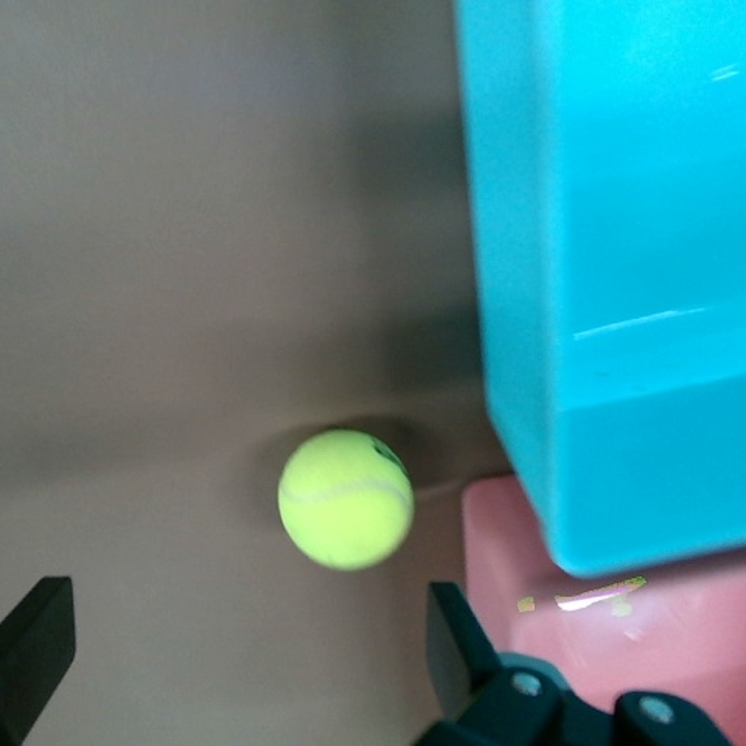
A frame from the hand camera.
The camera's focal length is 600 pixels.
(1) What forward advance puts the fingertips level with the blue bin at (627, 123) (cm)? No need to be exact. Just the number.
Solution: 12
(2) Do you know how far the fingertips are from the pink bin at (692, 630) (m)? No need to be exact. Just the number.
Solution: 0.40
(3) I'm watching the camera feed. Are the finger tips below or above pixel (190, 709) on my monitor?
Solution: above
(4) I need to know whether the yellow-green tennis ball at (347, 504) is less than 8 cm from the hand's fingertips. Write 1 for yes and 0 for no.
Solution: 0
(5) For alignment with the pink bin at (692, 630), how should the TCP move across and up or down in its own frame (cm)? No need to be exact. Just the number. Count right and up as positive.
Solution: [29, -14]
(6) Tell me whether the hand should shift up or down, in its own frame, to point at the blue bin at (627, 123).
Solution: up
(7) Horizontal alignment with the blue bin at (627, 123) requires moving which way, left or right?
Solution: right
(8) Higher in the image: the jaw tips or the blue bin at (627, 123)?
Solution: the blue bin at (627, 123)
